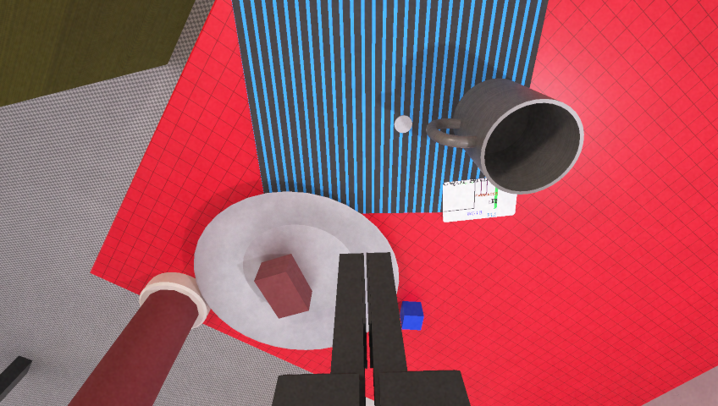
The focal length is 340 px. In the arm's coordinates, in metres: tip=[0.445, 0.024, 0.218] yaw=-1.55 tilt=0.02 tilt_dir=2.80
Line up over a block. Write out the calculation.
Block: pixel (284, 286)
Going straight down, the gripper lands at: (361, 105)
Offset right in the image: about -0.102 m
Offset up in the image: about -0.205 m
Image right, in the arm's axes = (cos(yaw), sin(yaw)) = (cos(-1.55), sin(-1.55)) = (0.021, -1.000)
Image up, in the arm's axes = (-sin(yaw), cos(yaw)) = (1.000, 0.021)
Move = offset right * image right + offset up * image up = -0.102 * (0.021, -1.000) + (-0.205) * (1.000, 0.021) = (-0.207, 0.098) m
New position = tip + move = (0.445, 0.024) + (-0.207, 0.098) = (0.238, 0.122) m
Distance to move = sqrt((-0.207)^2 + 0.098^2) = 0.229 m
Lined up before the move (within 0.02 m)? 0.229 >= 0.02, so no
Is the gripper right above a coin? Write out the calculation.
Coin: pixel (403, 123)
Going straight down, the gripper lands at: (361, 105)
Offset right in the image: about 0.044 m
Offset up in the image: about -0.020 m
Image right, in the arm's axes = (cos(yaw), sin(yaw)) = (cos(-1.55), sin(-1.55)) = (0.021, -1.000)
Image up, in the arm's axes = (-sin(yaw), cos(yaw)) = (1.000, 0.021)
Move = offset right * image right + offset up * image up = 0.044 * (0.021, -1.000) + (-0.020) * (1.000, 0.021) = (-0.019, -0.044) m
New position = tip + move = (0.445, 0.024) + (-0.019, -0.044) = (0.426, -0.020) m
Distance to move = sqrt((-0.019)^2 + (-0.044)^2) = 0.048 m
Lined up (within 0.02 m)? 0.048 >= 0.02, so no
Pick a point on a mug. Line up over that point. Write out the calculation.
Mug: pixel (518, 139)
Going straight down, the gripper lands at: (361, 105)
Offset right in the image: about 0.166 m
Offset up in the image: about -0.041 m
Image right, in the arm's axes = (cos(yaw), sin(yaw)) = (cos(-1.55), sin(-1.55)) = (0.021, -1.000)
Image up, in the arm's axes = (-sin(yaw), cos(yaw)) = (1.000, 0.021)
Move = offset right * image right + offset up * image up = 0.166 * (0.021, -1.000) + (-0.041) * (1.000, 0.021) = (-0.038, -0.167) m
New position = tip + move = (0.445, 0.024) + (-0.038, -0.167) = (0.407, -0.143) m
Distance to move = sqrt((-0.038)^2 + (-0.167)^2) = 0.171 m
Lined up before the move (within 0.02 m)? 0.171 >= 0.02, so no
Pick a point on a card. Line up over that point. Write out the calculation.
Card: pixel (475, 200)
Going straight down, the gripper lands at: (361, 105)
Offset right in the image: about 0.131 m
Offset up in the image: about -0.116 m
Image right, in the arm's axes = (cos(yaw), sin(yaw)) = (cos(-1.55), sin(-1.55)) = (0.021, -1.000)
Image up, in the arm's axes = (-sin(yaw), cos(yaw)) = (1.000, 0.021)
Move = offset right * image right + offset up * image up = 0.131 * (0.021, -1.000) + (-0.116) * (1.000, 0.021) = (-0.113, -0.133) m
New position = tip + move = (0.445, 0.024) + (-0.113, -0.133) = (0.332, -0.109) m
Distance to move = sqrt((-0.113)^2 + (-0.133)^2) = 0.175 m
Lined up before the move (within 0.02 m)? 0.175 >= 0.02, so no
